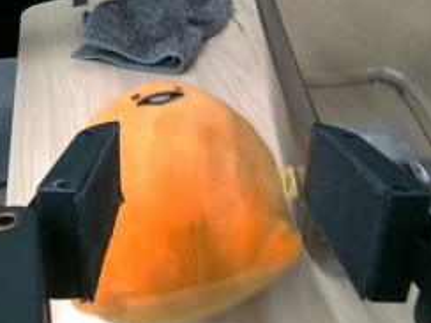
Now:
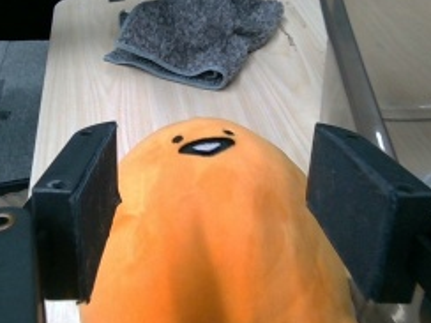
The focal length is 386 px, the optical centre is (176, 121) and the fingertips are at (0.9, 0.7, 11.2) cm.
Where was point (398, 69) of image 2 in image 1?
[333, 42]
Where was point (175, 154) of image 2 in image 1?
[133, 107]
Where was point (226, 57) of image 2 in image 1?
[183, 44]
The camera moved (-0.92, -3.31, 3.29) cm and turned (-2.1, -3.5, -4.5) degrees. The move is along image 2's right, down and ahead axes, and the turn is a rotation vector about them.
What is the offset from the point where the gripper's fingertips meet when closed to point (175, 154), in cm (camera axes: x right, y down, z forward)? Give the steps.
Match in image 1: (133, 107)
Lens distortion: small
Without the rotation = (133, 107) rotated by (2.1, 3.5, 4.5) degrees = (158, 91)
Parallax in y = 91 - 154 = -63 px
Pixels from centre = 91 - 121 = -30 px
Depth = (focal length · move down - pixels from centre · move ahead) / parallax = (386 · (-3.31) - (-30) · 3.29) / (-63) = (-1277.66 - (-98.7)) / (-63) = -1178.96 / (-63) = 18.7 cm
Right of the camera = (x - centre x) · depth / focal length = (175 - 176) · 18.7 / 386 = 0.0 cm
Down from the camera = (y - centre y) · depth / focal length = (154 - 121) · 18.7 / 386 = 1.6 cm
Offset = (right, down, depth) - fingertips = (0.0, 1.6, 18.7) - (0.9, 0.7, 11.2) = (-0.9, 0.9, 7.5) cm
Between the fingers? no
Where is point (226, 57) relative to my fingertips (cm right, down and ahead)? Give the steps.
Match in image 1: (183, 44)
Lens distortion: small
Without the rotation = (183, 44) rotated by (2.1, 3.5, 4.5) degrees = (213, 31)
Parallax in y = 31 - 57 = -26 px
Pixels from centre = 31 - 121 = -90 px
Depth = (focal length · move down - pixels from centre · move ahead) / parallax = (386 · (-3.31) - (-90) · 3.29) / (-26) = (-1277.66 - (-296.1)) / (-26) = -981.56 / (-26) = 37.8 cm
Right of the camera = (x - centre x) · depth / focal length = (226 - 176) · 37.8 / 386 = 4.9 cm
Down from the camera = (y - centre y) · depth / focal length = (57 - 121) · 37.8 / 386 = -6.3 cm
Offset = (right, down, depth) - fingertips = (4.9, -6.3, 37.8) - (0.9, 0.7, 11.2) = (4.0, -7.0, 26.6) cm
Between the fingers? no
